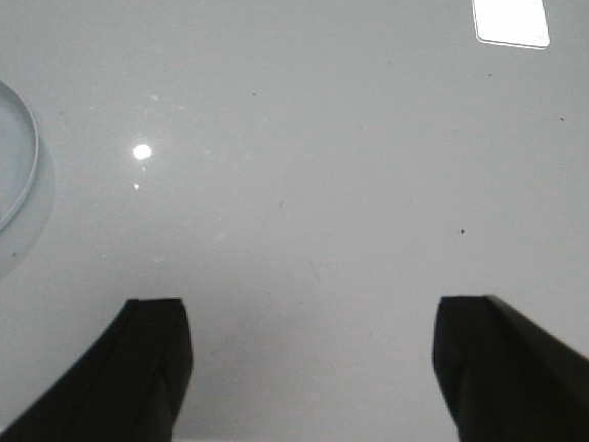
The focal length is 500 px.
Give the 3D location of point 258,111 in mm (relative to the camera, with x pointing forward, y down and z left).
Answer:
(444, -97, 32)

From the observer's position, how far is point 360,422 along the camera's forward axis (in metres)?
0.348

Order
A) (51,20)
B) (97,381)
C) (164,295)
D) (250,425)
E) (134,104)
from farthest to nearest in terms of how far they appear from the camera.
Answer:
(51,20) → (134,104) → (164,295) → (250,425) → (97,381)

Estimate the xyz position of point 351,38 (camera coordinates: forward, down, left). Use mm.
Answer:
(488, -178, -55)

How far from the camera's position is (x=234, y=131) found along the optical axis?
43.3 cm

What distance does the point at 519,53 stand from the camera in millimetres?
498

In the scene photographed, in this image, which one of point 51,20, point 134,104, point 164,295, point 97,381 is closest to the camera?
point 97,381

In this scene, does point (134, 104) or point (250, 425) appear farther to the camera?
point (134, 104)

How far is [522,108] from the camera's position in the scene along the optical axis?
1.543ft

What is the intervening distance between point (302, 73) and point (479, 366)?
40.9 centimetres

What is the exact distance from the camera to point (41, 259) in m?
0.375

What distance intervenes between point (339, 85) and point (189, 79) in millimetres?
136

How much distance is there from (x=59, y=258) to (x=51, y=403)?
323 mm

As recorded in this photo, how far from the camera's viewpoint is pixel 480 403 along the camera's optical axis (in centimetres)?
8.7

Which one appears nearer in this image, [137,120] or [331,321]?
[331,321]

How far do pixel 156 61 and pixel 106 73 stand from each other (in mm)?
45

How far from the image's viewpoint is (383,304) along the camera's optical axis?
382mm

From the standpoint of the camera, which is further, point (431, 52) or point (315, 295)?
point (431, 52)

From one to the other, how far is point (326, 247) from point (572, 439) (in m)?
0.323

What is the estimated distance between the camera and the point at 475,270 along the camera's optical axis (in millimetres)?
399

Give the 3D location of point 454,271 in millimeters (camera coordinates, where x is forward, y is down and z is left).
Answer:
(397, 40, -125)

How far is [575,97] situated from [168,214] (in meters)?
0.393

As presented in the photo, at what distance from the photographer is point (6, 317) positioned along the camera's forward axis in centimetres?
35.7
